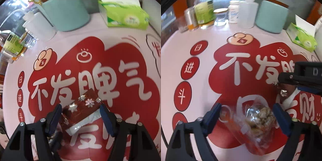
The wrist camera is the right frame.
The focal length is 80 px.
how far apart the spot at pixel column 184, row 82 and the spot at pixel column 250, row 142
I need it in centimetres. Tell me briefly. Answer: Roughly 15.2 centimetres in a straight line.
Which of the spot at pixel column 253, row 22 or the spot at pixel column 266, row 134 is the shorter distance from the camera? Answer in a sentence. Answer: It looks like the spot at pixel column 266, row 134 is nearer.
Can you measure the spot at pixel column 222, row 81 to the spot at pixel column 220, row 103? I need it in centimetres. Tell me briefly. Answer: About 3.7 centimetres apart.
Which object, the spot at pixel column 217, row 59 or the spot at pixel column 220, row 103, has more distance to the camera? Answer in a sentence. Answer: It's the spot at pixel column 217, row 59.
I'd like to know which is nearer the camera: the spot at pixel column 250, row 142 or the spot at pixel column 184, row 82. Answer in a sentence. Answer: I'd say the spot at pixel column 250, row 142.
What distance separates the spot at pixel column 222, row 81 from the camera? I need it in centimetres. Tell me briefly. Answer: 12.4 centimetres from the camera.
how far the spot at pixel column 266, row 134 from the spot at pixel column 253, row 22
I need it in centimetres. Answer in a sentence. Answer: They're about 29.5 centimetres apart.
